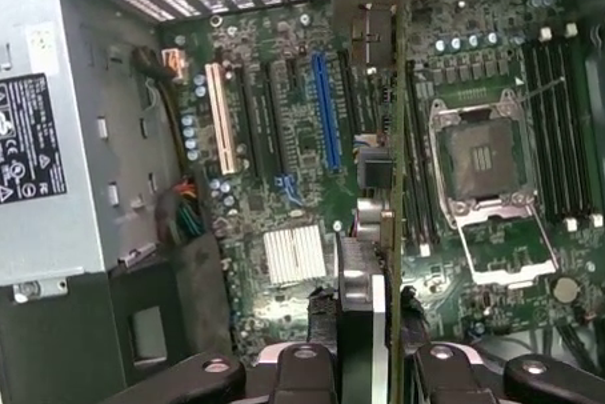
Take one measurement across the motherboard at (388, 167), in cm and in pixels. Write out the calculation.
Physical size ≈ 31.1 cm
Endpoints: (208, 211), (590, 119)
Apparent size = √((590 - 208)² + (211 - 119)²) = 393 px
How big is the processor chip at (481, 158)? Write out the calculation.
Physical size ≈ 5.8 cm
Endpoints: (477, 124), (486, 197)
Apparent size = √((486 - 477)² + (197 - 124)²) = 74 px
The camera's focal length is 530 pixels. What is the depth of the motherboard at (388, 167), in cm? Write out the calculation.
Depth = focal length × physical size / apparent size = 530 × 31.1 / 393 = 41.9 cm
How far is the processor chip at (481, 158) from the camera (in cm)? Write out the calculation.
Depth = focal length × physical size / apparent size = 530 × 5.8 / 74 = 41.5 cm
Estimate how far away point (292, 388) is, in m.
0.091
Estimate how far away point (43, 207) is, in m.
0.274
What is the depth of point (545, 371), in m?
0.098
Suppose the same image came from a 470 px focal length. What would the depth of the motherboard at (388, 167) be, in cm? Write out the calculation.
Depth = focal length × physical size / apparent size = 470 × 31.1 / 393 = 37.2 cm
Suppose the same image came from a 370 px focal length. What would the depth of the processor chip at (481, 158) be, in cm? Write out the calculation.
Depth = focal length × physical size / apparent size = 370 × 5.8 / 74 = 29.0 cm
